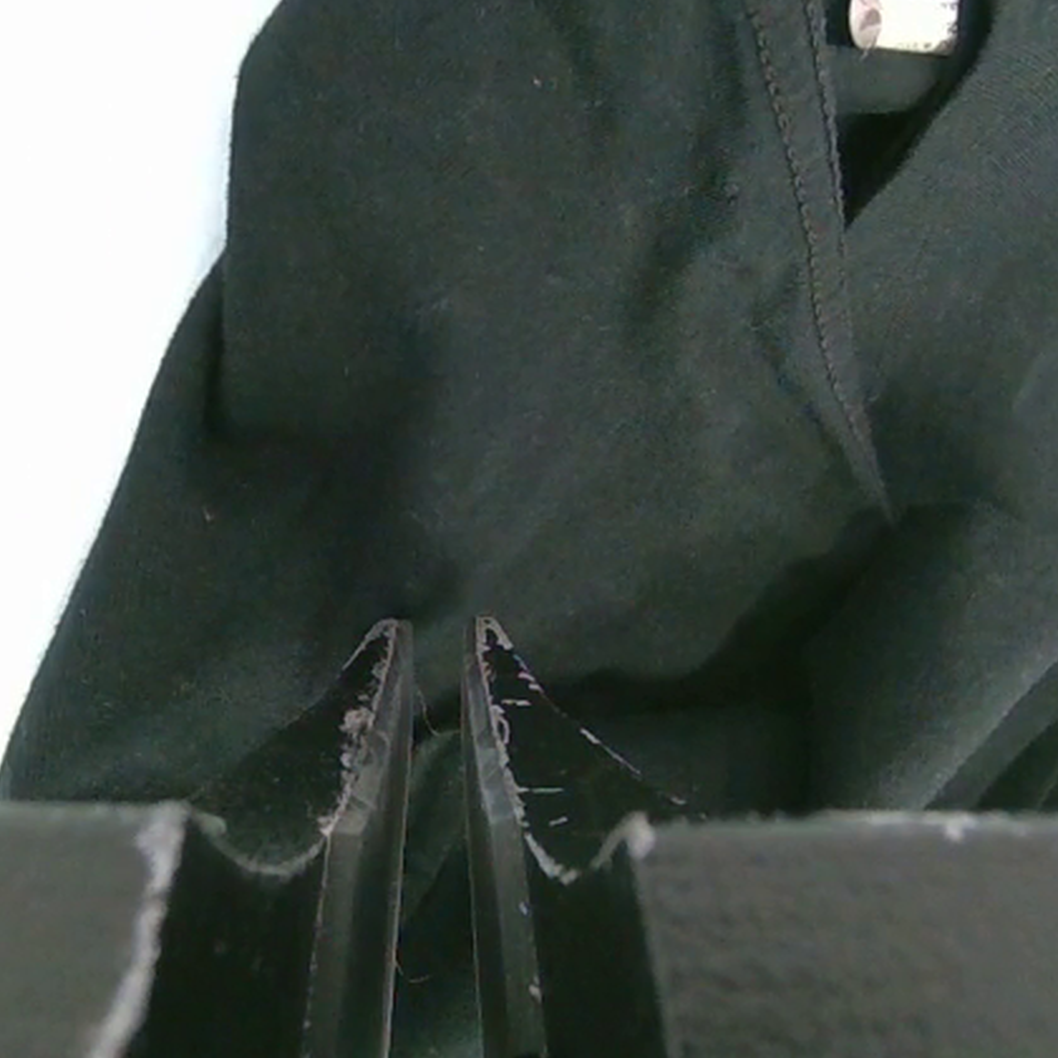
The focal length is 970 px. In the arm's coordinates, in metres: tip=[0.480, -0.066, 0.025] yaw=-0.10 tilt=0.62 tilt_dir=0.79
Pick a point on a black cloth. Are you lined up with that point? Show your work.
Black cloth: at (583, 343)
Going straight down, the gripper lands at: (394, 594)
Error right in the image ≈ 0.030 m
Error up in the image ≈ 0.039 m
Image right, in the arm's axes = (cos(yaw), sin(yaw)) = (cos(-0.10), sin(-0.10)) = (0.995, -0.100)
Image up, in the arm's axes = (-sin(yaw), cos(yaw)) = (0.100, 0.995)
Move = error right · image right + error up · image up = 0.030 · (0.995, -0.100) + 0.039 · (0.100, 0.995) = (0.034, 0.036) m
Goal = tip + move = (0.480, -0.066) + (0.034, 0.036) = (0.514, -0.030) m
Length of the move = √(0.034² + 0.036²) = 0.050 m
Lined up (within 0.02 m)? 0.050 ≥ 0.02, so no
